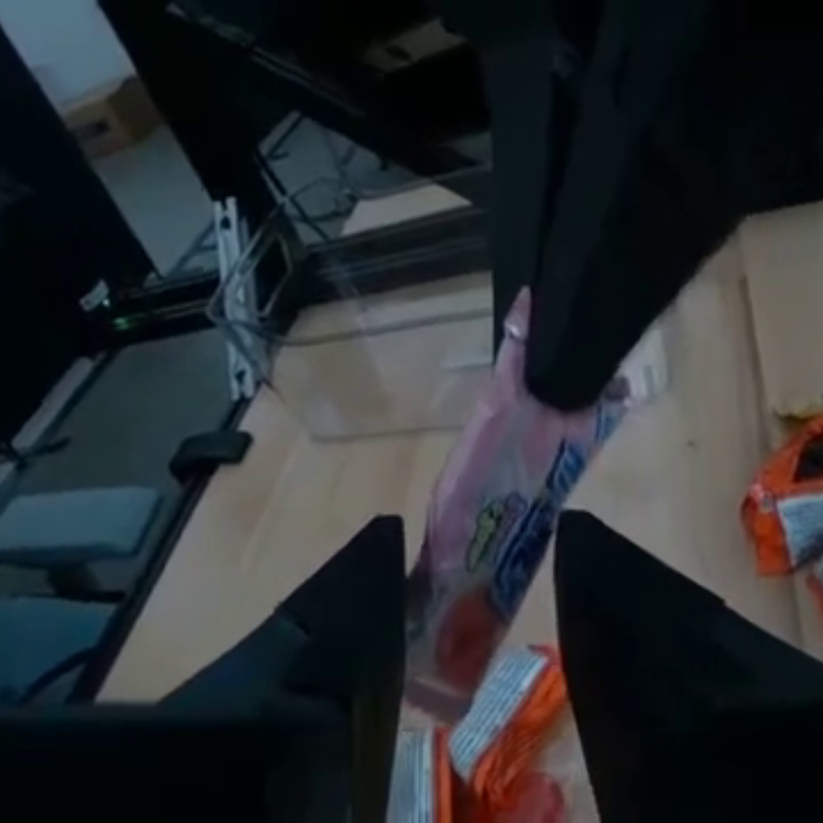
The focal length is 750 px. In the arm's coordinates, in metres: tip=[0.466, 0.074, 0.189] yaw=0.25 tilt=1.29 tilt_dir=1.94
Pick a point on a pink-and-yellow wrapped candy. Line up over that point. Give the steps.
Pink-and-yellow wrapped candy: pixel (504, 515)
Going straight down, the gripper lands at: (461, 542)
Gap right in the picture ≈ 0.007 m
Gap up in the picture ≈ 0.003 m
Picture right, in the arm's axes = (cos(yaw), sin(yaw)) = (cos(0.25), sin(0.25)) = (0.969, 0.247)
Picture up, in the arm's axes = (-sin(yaw), cos(yaw)) = (-0.247, 0.969)
Move = gap right × picture right + gap up × picture up = 0.007 × (0.969, 0.247) + 0.003 × (-0.247, 0.969) = (0.006, 0.005) m
Target = tip + move = (0.466, 0.074) + (0.006, 0.005) = (0.472, 0.079) m
Distance to move = √(0.006² + 0.005²) = 0.008 m
Already lined up (within 0.02 m)? 0.008 < 0.02, so yes
